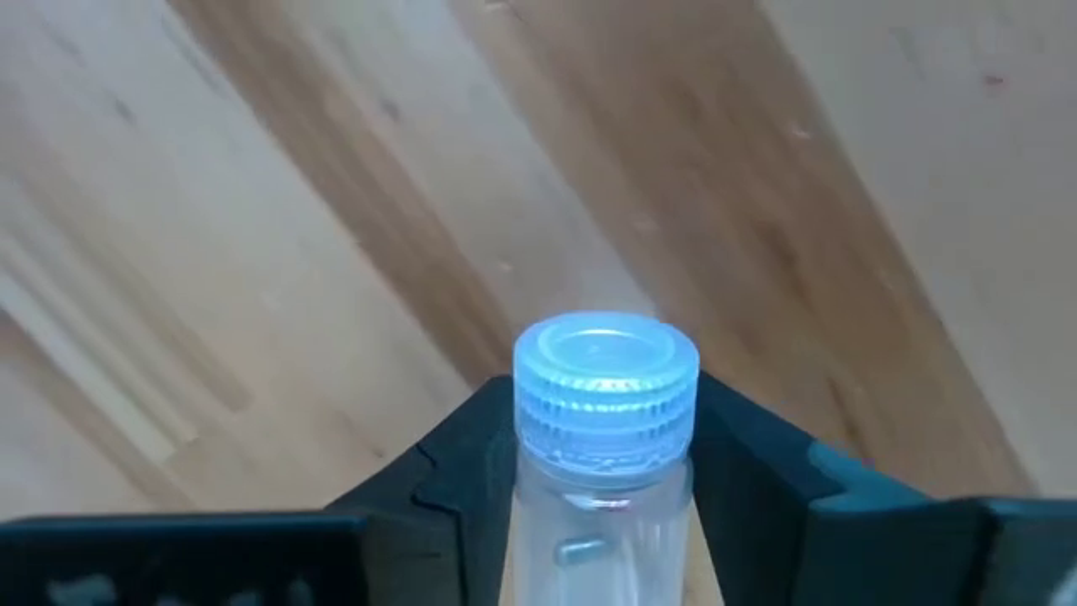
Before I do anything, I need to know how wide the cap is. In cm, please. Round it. 3
